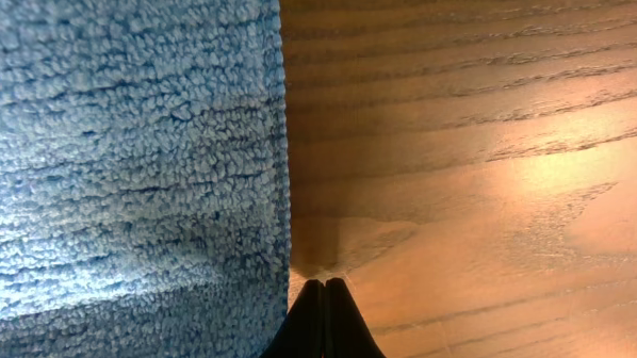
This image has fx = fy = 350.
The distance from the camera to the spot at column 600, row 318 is 17.0 cm.
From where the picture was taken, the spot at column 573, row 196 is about 11.7 cm away.
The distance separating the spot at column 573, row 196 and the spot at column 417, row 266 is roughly 6.0 cm.
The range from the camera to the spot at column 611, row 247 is 14.0 cm.
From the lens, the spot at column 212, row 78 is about 6.6 cm away.
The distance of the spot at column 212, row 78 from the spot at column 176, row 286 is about 4.8 cm.
